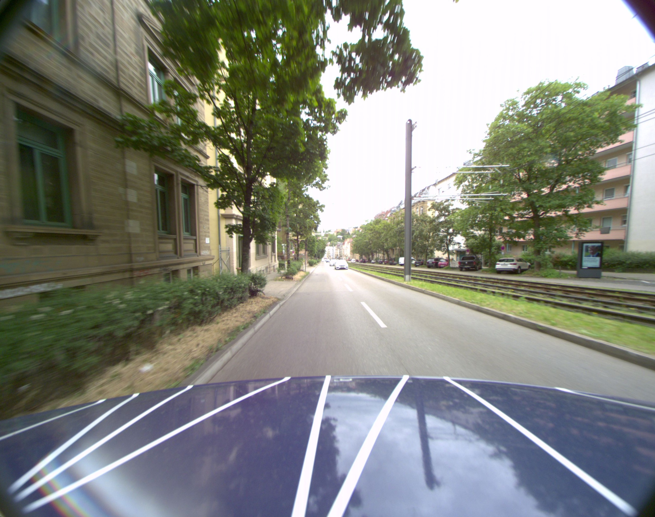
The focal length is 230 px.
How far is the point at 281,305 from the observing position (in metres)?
8.22

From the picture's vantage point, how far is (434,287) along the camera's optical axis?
11796 millimetres

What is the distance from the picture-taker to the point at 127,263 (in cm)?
620

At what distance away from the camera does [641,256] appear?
58.3 ft

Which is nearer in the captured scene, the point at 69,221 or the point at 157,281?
the point at 69,221

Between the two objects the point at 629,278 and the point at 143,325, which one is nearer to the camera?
the point at 143,325

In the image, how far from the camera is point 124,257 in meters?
6.16

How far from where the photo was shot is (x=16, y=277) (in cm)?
398

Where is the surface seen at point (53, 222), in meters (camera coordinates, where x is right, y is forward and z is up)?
(-5.90, 4.93, 0.84)

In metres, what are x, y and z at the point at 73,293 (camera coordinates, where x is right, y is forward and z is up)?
(-5.43, 4.89, -0.70)

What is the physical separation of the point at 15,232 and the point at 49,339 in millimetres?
3967

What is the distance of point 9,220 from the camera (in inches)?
155

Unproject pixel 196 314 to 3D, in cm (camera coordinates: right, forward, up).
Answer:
(-247, 429, -100)

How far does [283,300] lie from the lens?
30.9 feet

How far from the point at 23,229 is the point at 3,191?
2.52 feet

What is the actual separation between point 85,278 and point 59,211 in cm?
151

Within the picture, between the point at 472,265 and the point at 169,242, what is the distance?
96.4ft

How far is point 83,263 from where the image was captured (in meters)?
5.11

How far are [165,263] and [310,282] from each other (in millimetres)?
10165

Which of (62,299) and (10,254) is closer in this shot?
(10,254)

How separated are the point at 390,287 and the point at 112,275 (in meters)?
11.4

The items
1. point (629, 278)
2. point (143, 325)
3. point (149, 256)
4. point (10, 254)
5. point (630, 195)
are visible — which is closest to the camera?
point (143, 325)

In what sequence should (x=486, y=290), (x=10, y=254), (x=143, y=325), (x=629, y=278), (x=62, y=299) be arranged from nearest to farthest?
(x=143, y=325) → (x=10, y=254) → (x=62, y=299) → (x=486, y=290) → (x=629, y=278)
